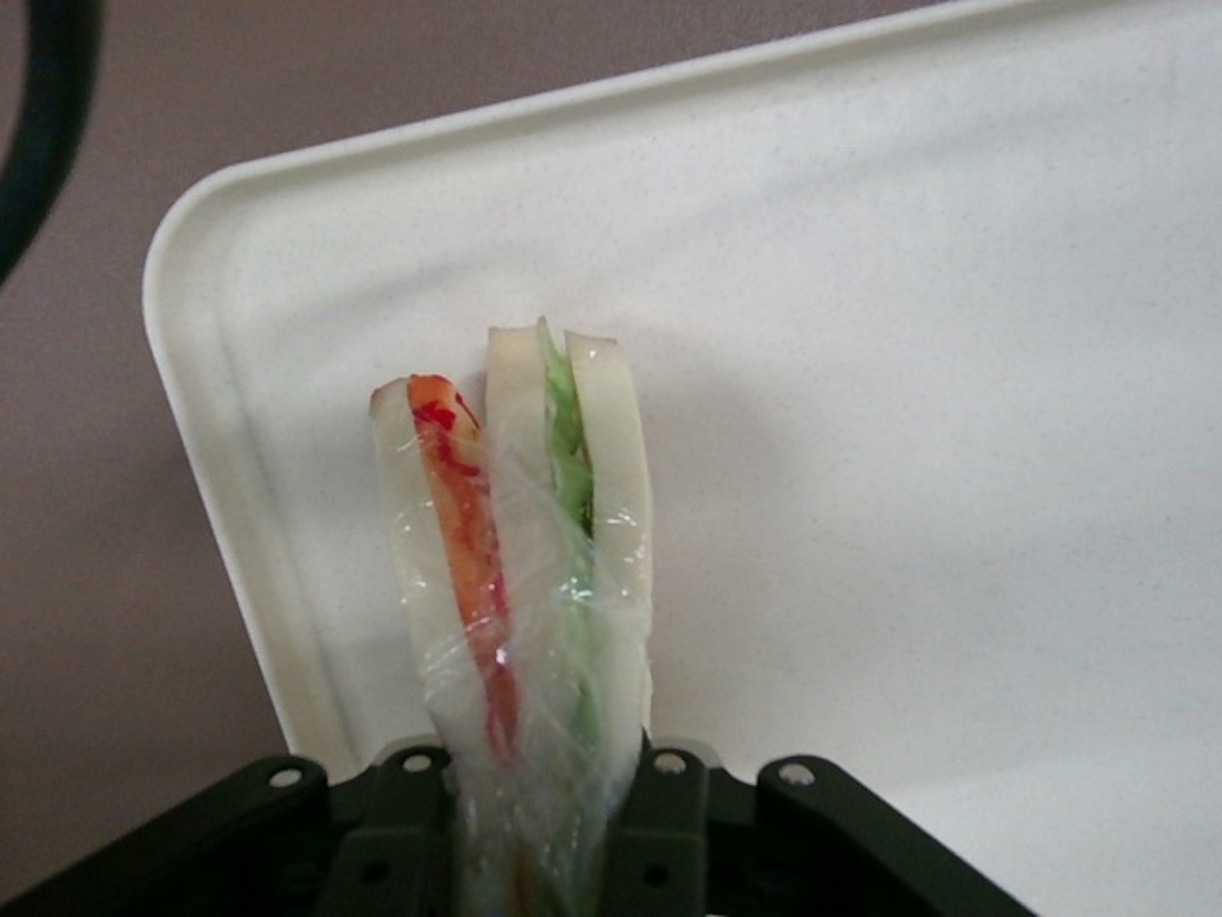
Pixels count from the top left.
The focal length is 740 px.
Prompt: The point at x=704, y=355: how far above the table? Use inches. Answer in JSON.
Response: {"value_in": 0.0}

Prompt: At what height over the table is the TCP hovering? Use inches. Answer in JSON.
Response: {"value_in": 1.4}

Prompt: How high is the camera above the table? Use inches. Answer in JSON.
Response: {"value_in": 7.1}

